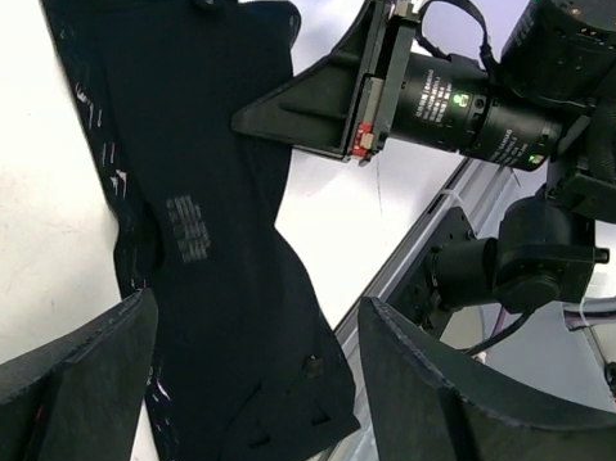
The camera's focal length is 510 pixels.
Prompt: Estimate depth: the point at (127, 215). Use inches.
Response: 11.6 in

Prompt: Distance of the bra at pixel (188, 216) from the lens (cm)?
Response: 32.0 cm

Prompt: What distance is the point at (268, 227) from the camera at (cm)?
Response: 37.2 cm

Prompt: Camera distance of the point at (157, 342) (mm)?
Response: 292 mm

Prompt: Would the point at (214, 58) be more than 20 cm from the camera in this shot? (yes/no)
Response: yes

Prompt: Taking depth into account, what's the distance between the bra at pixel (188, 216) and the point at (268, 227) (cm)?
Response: 7.0 cm

